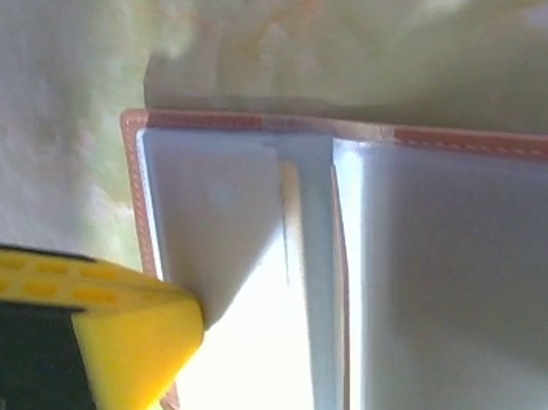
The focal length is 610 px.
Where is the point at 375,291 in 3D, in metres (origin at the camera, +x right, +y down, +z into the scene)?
(0.022, 0.019, 0.129)

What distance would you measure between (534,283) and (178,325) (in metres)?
0.095

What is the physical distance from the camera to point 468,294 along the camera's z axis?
11.3cm

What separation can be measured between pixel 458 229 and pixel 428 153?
0.052 ft

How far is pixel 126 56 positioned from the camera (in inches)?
7.46

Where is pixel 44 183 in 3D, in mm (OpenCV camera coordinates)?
(-93, -8, 256)

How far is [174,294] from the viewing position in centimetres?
16.8

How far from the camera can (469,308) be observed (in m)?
0.113

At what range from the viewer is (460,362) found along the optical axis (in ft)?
0.385

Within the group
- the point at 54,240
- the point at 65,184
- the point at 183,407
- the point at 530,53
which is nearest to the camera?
the point at 530,53

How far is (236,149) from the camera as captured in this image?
0.502ft

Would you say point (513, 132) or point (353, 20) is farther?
point (353, 20)

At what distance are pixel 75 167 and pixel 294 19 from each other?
0.126 metres

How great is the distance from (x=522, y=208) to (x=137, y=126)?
12.6 cm

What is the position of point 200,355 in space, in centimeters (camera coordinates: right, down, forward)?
(-2.2, 4.6, 18.5)

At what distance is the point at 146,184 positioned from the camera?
0.188 metres

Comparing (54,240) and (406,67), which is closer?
(406,67)

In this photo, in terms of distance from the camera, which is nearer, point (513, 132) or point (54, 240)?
point (513, 132)

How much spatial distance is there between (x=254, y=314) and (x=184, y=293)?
2.4 centimetres

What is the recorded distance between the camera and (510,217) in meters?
0.104

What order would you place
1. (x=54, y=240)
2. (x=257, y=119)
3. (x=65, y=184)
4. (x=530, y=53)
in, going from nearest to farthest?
(x=530, y=53) → (x=257, y=119) → (x=65, y=184) → (x=54, y=240)

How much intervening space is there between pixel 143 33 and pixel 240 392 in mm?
108

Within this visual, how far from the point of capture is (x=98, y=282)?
0.539ft
